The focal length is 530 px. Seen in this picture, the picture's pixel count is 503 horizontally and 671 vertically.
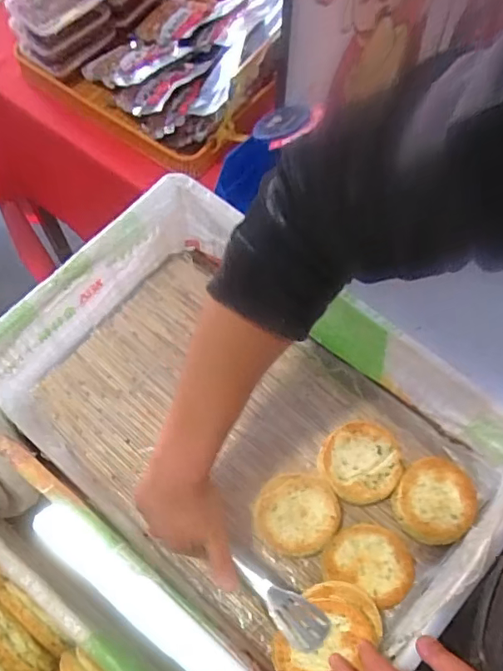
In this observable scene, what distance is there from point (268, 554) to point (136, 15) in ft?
3.396

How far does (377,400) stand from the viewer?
710 mm

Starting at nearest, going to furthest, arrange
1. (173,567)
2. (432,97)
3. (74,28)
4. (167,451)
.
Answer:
(432,97) → (167,451) → (173,567) → (74,28)

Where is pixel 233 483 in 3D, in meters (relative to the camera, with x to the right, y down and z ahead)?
(-0.024, 0.194, 0.638)

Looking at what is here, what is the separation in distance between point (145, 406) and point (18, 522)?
217 millimetres

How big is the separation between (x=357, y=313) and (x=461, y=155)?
35.1cm

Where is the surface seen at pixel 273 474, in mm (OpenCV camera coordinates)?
(28, 184, 645)

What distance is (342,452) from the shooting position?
2.058 ft

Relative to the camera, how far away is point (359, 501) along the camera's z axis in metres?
0.612

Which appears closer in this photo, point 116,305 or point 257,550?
point 257,550

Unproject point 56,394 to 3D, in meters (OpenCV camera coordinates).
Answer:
(-0.264, 0.090, 0.703)

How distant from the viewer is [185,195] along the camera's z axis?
2.456ft

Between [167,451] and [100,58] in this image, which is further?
[100,58]

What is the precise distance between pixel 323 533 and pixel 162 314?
1.253 ft

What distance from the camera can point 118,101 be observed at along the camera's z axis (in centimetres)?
109.2

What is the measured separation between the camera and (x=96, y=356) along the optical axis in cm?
73.1

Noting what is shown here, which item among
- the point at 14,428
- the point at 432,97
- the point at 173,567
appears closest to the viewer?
the point at 432,97

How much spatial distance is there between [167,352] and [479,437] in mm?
417

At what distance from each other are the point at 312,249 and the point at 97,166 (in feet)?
2.740

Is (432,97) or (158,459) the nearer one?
(432,97)

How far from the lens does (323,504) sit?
595mm

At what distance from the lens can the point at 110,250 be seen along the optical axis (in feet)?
2.298

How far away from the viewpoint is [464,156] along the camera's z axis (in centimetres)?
30.5
